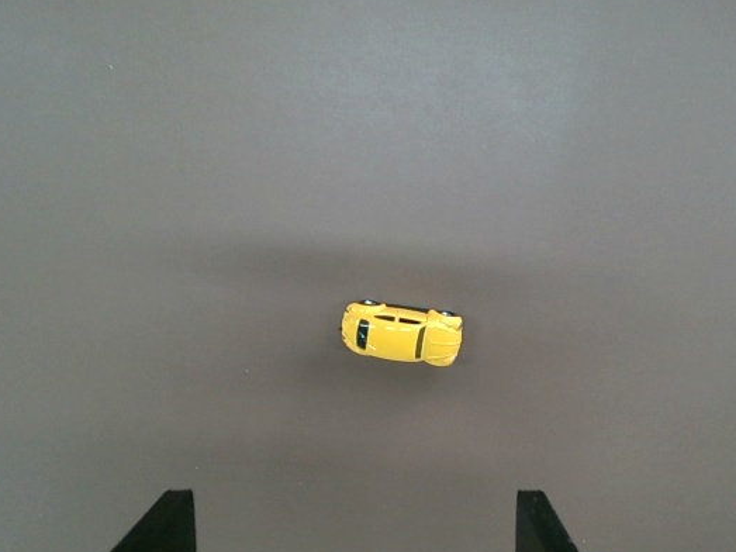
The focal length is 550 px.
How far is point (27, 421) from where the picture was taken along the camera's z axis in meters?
0.538

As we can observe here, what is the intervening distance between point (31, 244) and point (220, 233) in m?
0.173

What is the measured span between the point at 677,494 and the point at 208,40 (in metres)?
0.594

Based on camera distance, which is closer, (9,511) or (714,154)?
(714,154)

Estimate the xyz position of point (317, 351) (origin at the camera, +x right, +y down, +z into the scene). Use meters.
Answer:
(-0.046, 0.070, 0.503)

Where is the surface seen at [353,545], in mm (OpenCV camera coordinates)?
(-14, 272, 541)

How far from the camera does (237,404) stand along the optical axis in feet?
1.702

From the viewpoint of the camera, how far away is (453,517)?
52.7 centimetres

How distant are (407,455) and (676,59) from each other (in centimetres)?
41.5

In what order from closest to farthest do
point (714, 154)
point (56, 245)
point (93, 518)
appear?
point (714, 154)
point (56, 245)
point (93, 518)

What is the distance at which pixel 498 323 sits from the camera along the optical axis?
1.596 feet

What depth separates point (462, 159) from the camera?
46.1 centimetres

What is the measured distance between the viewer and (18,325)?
518mm

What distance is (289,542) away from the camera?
54.5 centimetres

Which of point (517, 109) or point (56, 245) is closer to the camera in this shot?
point (517, 109)

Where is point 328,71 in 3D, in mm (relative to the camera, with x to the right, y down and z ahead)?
(-32, -168, 455)

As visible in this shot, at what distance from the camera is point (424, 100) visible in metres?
0.454

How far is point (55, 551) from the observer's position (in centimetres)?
56.6

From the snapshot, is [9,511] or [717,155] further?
[9,511]

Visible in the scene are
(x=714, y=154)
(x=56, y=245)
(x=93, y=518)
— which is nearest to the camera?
(x=714, y=154)

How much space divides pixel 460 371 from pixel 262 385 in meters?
0.186

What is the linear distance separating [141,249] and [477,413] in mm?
341

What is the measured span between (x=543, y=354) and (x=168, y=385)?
0.352m
